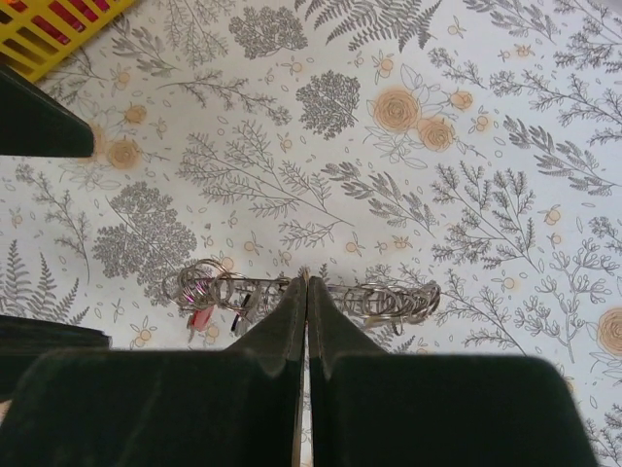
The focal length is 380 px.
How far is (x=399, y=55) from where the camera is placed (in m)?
0.342

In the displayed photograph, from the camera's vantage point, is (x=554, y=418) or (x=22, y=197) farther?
(x=22, y=197)

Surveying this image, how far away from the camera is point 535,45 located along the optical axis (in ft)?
1.098

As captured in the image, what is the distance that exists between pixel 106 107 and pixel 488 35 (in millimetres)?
356

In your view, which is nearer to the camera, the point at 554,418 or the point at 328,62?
the point at 554,418

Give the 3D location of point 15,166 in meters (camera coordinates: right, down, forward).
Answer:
(-0.279, -0.067, 0.356)

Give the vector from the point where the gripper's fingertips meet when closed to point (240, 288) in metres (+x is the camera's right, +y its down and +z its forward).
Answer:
(-0.058, 0.024, 0.174)

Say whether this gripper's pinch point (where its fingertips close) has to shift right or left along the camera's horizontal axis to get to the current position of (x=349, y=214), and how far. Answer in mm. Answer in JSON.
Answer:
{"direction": "right", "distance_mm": 34}

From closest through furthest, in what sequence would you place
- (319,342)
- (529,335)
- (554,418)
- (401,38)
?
(554,418), (319,342), (529,335), (401,38)

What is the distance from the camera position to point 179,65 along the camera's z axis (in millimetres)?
354

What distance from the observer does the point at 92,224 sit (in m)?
0.346

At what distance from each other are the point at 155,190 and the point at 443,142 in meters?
0.260

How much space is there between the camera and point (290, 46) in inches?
13.74

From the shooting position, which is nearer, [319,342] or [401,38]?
[319,342]

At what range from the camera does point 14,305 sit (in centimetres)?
34.4

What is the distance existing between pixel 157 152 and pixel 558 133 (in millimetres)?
355

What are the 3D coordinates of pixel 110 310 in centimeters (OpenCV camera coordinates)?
(-17.9, 6.5, 33.8)

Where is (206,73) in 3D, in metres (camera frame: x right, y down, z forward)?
(-0.097, -0.152, 0.352)

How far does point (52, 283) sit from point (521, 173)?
16.79 inches

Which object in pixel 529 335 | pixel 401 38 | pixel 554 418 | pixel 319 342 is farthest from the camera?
pixel 401 38

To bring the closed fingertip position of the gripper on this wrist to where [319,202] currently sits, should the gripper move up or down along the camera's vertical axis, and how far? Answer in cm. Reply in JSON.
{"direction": "up", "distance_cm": 5.0}

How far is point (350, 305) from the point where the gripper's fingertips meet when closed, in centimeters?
18.1

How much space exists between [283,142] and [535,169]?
21.9cm

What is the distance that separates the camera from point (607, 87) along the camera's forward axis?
0.327 meters

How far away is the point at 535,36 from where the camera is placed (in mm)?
335

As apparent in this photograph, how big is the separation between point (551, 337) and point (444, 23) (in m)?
0.287

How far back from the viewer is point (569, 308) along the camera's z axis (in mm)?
313
